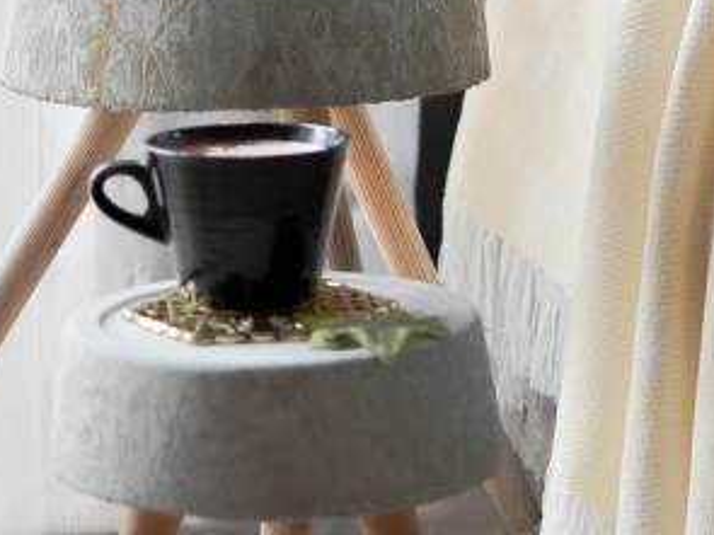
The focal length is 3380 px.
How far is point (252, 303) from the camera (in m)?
1.801
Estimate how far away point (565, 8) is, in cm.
233.3
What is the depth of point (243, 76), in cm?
190.3
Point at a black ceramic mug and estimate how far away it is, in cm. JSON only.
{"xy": [238, 206], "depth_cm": 178.0}
